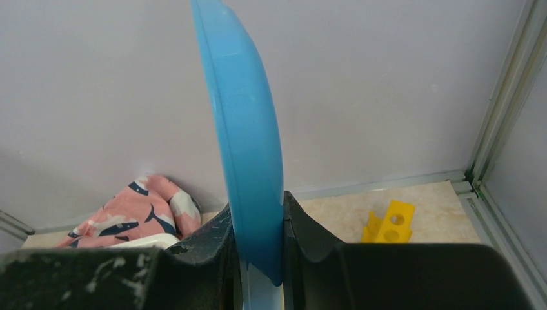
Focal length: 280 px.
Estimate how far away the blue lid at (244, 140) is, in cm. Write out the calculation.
Physical size ≈ 1.9 cm
Endpoints: (219, 145), (278, 134)
Size in the image = √((278 - 219)² + (145 - 134)²) = 60 px
Distance from the camera = focal length × physical size / size in the image = 280 × 1.9 / 60 = 8.9 cm
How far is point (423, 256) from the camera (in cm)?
3.3
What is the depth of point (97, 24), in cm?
40.4
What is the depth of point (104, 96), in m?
0.491
